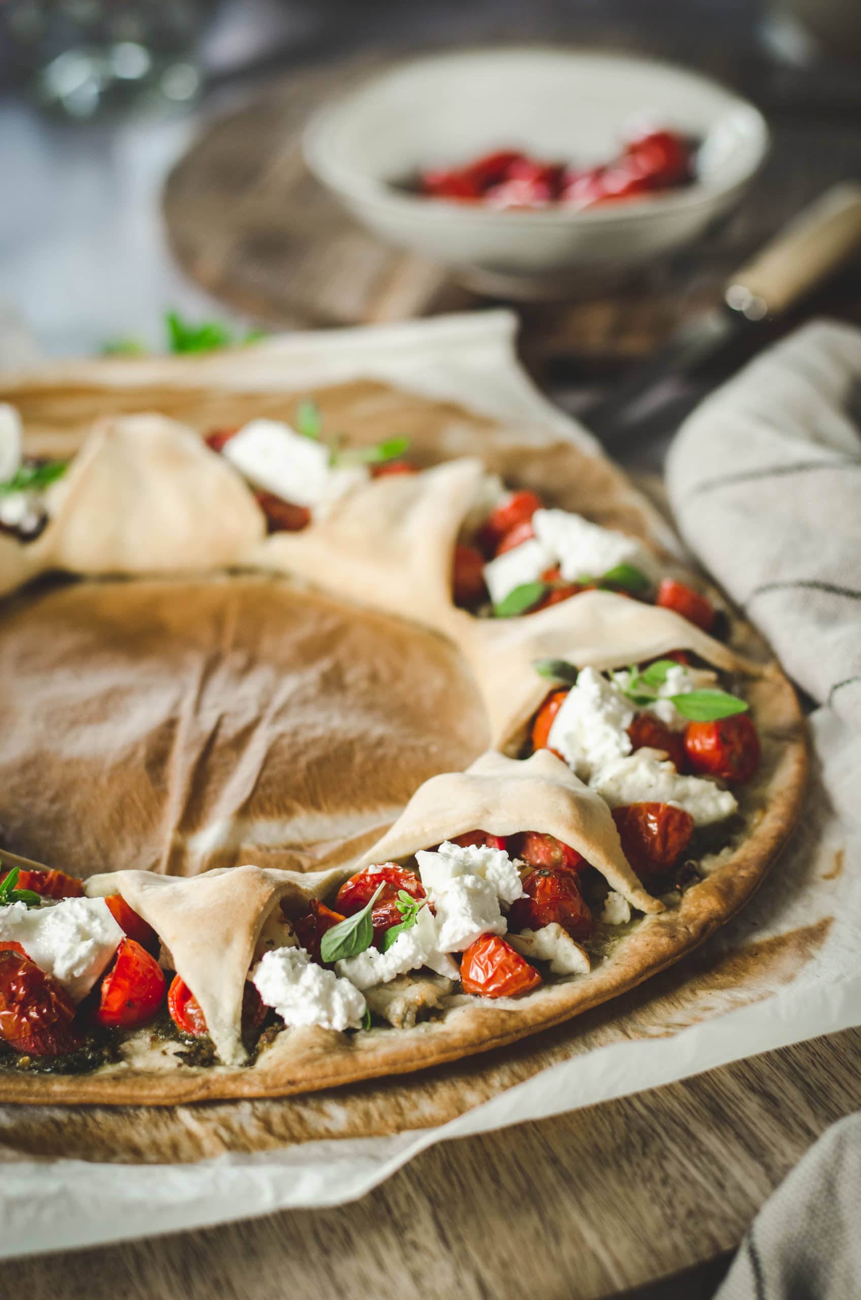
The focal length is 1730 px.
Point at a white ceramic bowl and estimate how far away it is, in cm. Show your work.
Position in the image: (542, 129)
Edges: (304, 152), (761, 160)
Span in pixels = √((761 − 304)² + (160 − 152)²) = 457 px
True span ≈ 18.1 cm
Depth = focal length × true span / span in pixels = 1730 × 18.1 / 457 = 68.5 cm
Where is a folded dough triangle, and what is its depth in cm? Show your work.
Position in the image: (512, 814)
Edges: (411, 799), (617, 832)
Span in pixels = √((617 − 411)² + (832 − 799)²) = 209 px
True span ≈ 4.9 cm
Depth = focal length × true span / span in pixels = 1730 × 4.9 / 209 = 40.6 cm
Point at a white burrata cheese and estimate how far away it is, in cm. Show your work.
Position in the image: (661, 787)
Edges: (597, 771), (736, 806)
Span in pixels = √((736 − 597)² + (806 − 771)²) = 143 px
True span ≈ 3.5 cm
Depth = focal length × true span / span in pixels = 1730 × 3.5 / 143 = 42.3 cm
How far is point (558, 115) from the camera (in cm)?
72.9
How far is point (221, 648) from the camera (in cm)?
50.5
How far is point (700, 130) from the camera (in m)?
0.698
